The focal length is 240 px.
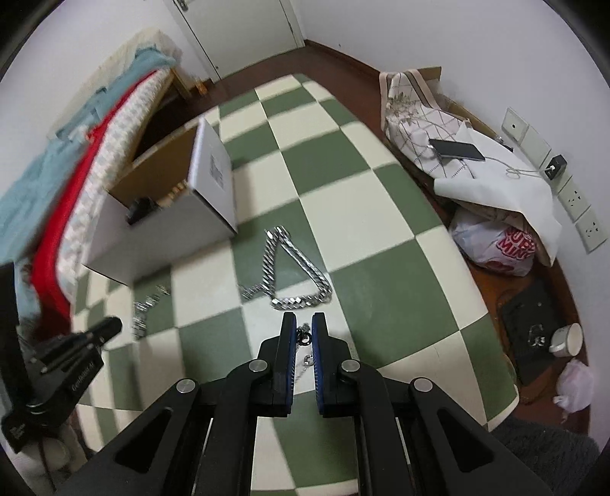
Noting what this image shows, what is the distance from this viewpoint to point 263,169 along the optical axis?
0.247 meters

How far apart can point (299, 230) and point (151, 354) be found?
199 millimetres

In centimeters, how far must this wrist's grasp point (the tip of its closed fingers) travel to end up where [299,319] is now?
4.4

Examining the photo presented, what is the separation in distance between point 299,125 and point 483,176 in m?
0.447

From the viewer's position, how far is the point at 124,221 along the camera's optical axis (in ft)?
0.856

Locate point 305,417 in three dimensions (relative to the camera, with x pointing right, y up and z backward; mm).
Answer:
(1, -114, -142)

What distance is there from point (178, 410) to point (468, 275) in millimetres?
196

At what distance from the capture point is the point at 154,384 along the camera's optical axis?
18.0 centimetres

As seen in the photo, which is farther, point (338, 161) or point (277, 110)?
point (277, 110)

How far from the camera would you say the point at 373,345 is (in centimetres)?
15.1

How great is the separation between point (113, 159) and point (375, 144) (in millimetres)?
809

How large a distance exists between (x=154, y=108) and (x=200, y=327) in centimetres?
137.5

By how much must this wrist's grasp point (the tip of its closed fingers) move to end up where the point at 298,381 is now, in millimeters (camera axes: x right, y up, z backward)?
(-5, -52, -25)

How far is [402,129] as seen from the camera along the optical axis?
20.91 inches

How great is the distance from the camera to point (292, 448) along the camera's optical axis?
13.3 centimetres

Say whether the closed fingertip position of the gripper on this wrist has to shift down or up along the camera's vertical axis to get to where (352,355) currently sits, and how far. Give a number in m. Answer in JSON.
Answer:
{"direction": "down", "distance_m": 0.030}

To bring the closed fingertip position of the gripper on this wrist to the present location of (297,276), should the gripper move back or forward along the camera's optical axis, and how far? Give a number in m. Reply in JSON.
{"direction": "forward", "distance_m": 0.058}

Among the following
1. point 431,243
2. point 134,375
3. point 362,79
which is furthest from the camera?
point 362,79

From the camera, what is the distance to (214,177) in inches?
7.75

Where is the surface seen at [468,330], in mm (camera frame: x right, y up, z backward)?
(120, -52, -135)

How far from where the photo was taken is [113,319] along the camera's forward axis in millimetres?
172

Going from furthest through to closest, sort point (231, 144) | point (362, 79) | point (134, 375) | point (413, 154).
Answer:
point (362, 79), point (413, 154), point (231, 144), point (134, 375)

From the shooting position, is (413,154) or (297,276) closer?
(297,276)

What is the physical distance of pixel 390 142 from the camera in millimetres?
619

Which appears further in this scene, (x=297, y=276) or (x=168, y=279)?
(x=168, y=279)

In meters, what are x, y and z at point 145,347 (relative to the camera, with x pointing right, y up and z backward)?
(-0.171, -0.095, -0.199)

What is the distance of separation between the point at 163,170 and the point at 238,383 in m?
0.285
